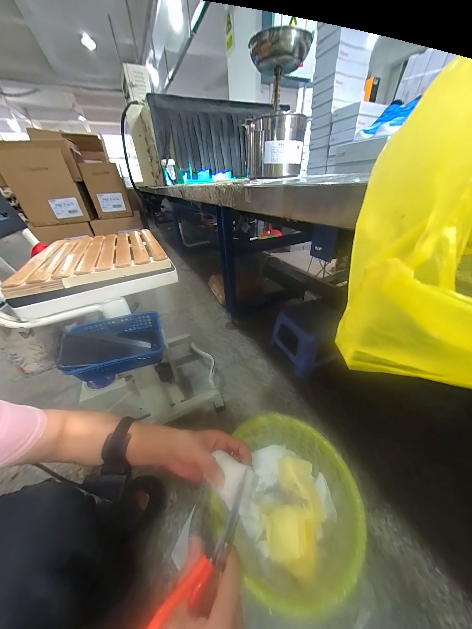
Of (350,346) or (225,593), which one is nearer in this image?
(350,346)

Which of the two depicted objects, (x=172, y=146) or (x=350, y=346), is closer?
(x=350, y=346)

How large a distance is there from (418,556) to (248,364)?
0.685 meters

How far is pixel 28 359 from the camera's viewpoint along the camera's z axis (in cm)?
49.1

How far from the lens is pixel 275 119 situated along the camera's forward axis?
0.461 meters

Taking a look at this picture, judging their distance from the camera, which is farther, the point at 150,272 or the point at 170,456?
the point at 150,272

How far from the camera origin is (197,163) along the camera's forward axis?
1.440 m

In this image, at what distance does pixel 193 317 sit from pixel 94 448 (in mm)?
1040

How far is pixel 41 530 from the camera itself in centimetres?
23.2

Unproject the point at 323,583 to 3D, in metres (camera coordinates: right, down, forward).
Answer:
(0.129, 0.395, 0.294)

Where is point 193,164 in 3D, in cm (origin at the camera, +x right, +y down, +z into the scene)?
(-30.0, -106.8, 142.8)

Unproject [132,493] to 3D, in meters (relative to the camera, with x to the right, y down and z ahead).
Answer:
(-0.279, 0.483, 0.539)

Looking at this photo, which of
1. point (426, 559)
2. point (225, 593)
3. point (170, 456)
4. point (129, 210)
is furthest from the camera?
point (129, 210)

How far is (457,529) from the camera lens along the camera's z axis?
49.5 centimetres

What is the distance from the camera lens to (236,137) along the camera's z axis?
4.451 feet

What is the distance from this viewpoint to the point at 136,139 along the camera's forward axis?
153.3 cm

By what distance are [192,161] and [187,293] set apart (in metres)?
0.939

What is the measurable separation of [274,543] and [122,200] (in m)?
2.585

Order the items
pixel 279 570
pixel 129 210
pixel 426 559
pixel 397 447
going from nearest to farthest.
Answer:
pixel 279 570 < pixel 426 559 < pixel 397 447 < pixel 129 210

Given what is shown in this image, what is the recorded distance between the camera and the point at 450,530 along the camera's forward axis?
0.495m

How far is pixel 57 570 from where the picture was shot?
0.223 m

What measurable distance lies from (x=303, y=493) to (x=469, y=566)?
1.414 feet

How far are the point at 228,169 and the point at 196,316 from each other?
1.067 m
